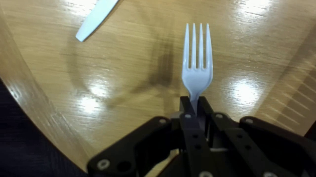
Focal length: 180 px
Prompt: I'd like to know which is nearer the camera: the point at (61, 44) or the point at (220, 121).
Response: point at (220, 121)

Prompt: Tell me how much more distant the point at (20, 142) is than the point at (134, 12). (in cm) Just the number.
Response: 51

Prompt: distance camera the white plastic fork at (197, 76)
(in cm) Just the number.
Response: 16

Prompt: Checking: how far is the point at (29, 131) from my camera right now in cm? Just the number.
Response: 67

Prompt: The point at (61, 44) is how far from the point at (134, 12) in cm? Just the number.
Response: 7

Prompt: Guess how far the point at (212, 94) is from the lens. (in cm) Just the number.
Response: 20

Prompt: distance the white plastic fork at (197, 76) and the point at (220, 121)
(in cm) Just the number.
Response: 5

